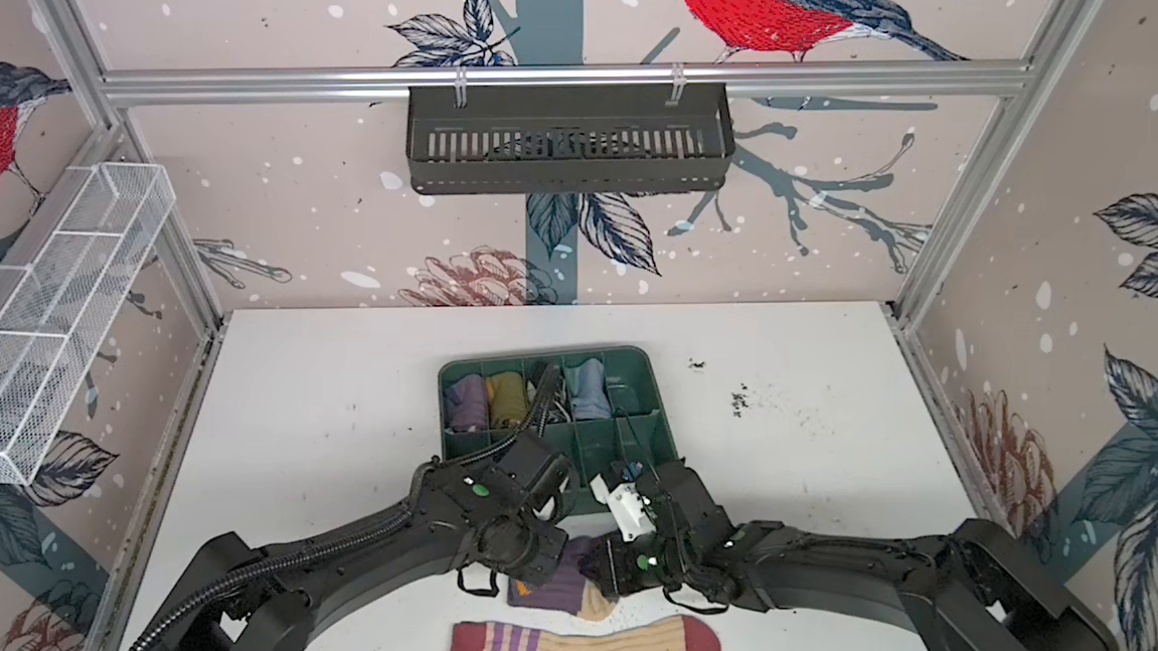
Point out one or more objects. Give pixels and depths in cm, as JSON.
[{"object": "rolled purple sock", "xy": [472, 399], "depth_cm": 102.3}, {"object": "rolled blue grey sock", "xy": [591, 400], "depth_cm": 102.1}, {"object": "black hanging wire basket", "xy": [543, 145], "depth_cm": 107.4}]
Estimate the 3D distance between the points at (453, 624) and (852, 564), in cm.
48.9
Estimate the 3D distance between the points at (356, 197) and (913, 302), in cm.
92.6
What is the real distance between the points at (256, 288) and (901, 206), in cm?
103.5
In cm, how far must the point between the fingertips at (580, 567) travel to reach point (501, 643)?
13.0
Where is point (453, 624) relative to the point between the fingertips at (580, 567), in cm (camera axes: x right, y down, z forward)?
-15.5, 6.3, -2.0
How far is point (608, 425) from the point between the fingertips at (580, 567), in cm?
20.6
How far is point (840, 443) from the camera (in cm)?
106.8
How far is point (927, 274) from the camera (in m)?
1.189
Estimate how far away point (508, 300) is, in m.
1.251
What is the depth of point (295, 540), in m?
0.508
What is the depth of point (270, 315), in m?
1.252
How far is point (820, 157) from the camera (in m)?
1.057
